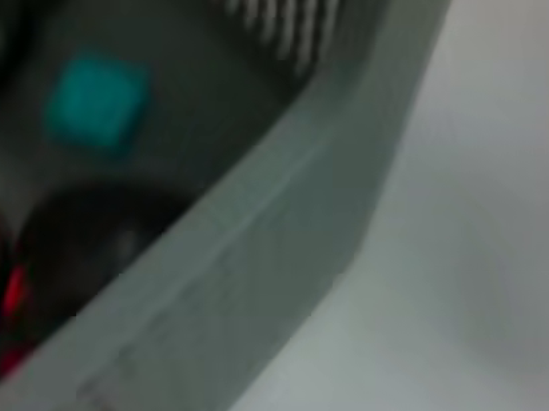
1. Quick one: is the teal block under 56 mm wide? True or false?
true
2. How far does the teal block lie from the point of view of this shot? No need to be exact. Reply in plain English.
Looks like 358 mm.
